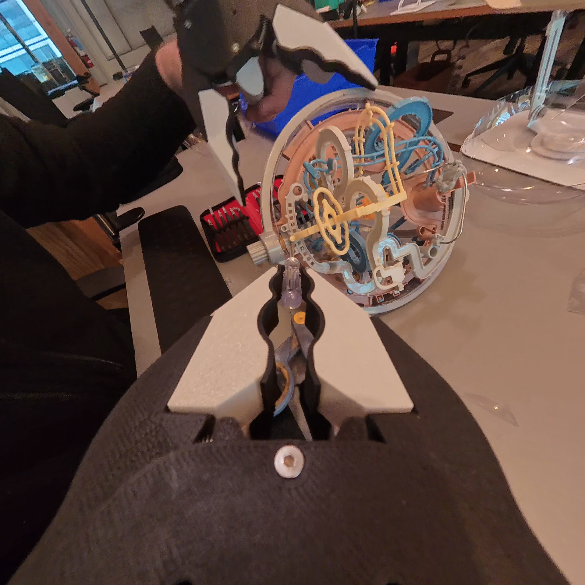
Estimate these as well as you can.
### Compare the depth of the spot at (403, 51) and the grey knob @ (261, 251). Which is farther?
the spot at (403, 51)

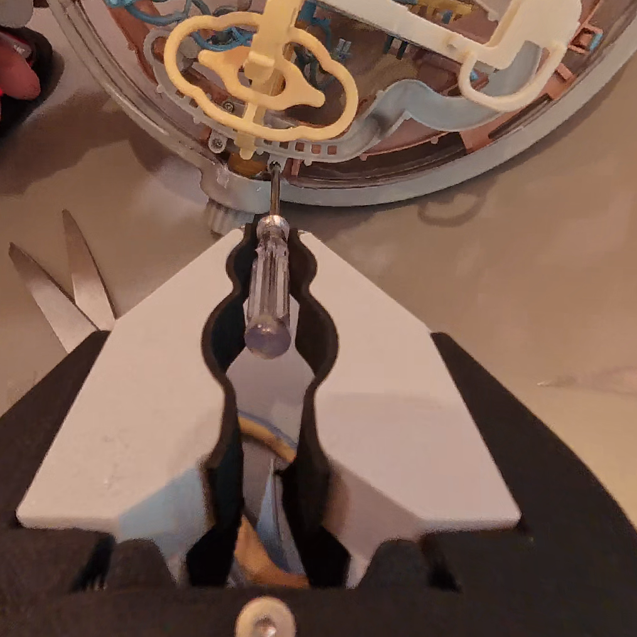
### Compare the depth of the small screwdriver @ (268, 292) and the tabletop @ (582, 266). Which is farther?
the tabletop

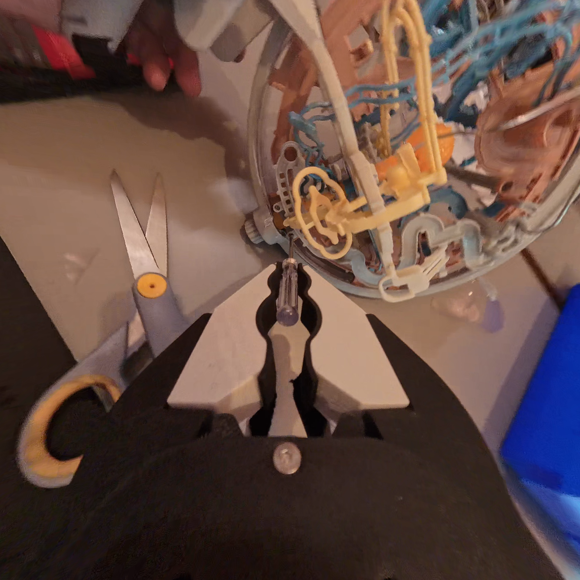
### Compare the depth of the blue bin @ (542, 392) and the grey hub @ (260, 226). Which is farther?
the blue bin

